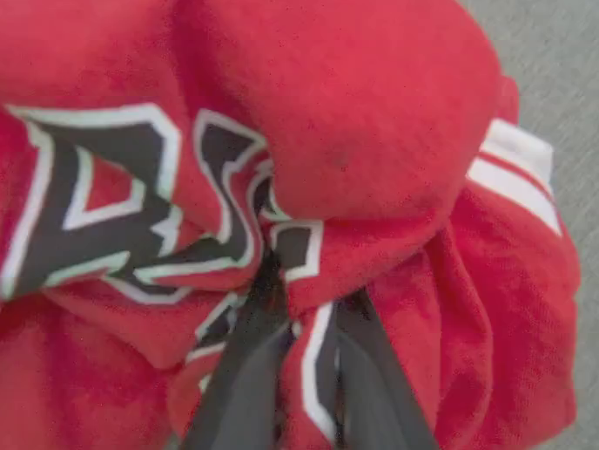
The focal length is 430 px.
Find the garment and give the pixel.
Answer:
[293,103]

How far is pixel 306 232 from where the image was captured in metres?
0.09

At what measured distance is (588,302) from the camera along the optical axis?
142mm

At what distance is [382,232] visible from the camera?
0.276ft

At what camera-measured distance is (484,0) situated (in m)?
0.17
